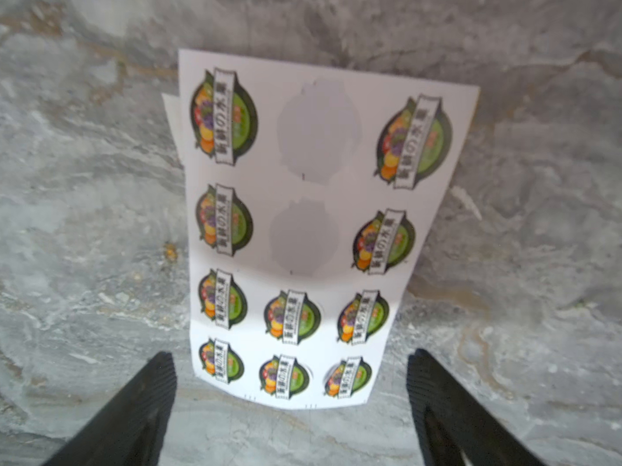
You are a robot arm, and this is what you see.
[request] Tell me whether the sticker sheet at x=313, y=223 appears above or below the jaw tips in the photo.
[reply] above
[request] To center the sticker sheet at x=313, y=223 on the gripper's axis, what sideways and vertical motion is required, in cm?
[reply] right 0.5 centimetres; up 4.1 centimetres
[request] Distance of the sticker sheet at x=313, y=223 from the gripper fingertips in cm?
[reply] 4.4 centimetres
